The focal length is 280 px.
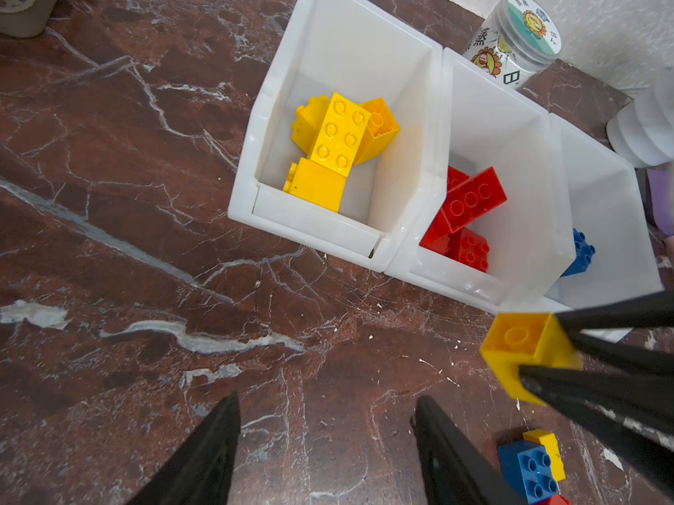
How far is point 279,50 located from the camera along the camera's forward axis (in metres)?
0.18

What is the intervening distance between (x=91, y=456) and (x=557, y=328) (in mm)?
266

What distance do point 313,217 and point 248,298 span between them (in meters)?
0.07

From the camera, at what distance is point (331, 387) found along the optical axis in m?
0.21

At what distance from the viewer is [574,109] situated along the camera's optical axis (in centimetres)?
47.6

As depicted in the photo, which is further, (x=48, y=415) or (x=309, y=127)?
(x=309, y=127)

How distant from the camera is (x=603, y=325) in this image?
0.15 metres

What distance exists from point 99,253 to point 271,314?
117 mm

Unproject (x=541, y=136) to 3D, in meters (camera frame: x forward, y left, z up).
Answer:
(0.262, -0.183, 0.098)

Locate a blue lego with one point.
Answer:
[581,253]

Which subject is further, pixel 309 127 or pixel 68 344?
pixel 309 127

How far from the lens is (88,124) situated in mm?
194

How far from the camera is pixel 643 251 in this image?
0.27m

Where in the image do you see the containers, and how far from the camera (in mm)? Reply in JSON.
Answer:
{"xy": [444, 131], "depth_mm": 212}

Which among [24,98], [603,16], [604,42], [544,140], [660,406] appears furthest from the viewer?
[604,42]

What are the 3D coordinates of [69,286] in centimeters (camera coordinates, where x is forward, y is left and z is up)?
(16.5, 16.2, -1.9)

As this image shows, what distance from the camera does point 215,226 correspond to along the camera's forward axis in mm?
208

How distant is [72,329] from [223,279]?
0.09 m

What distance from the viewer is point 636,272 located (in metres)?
0.27
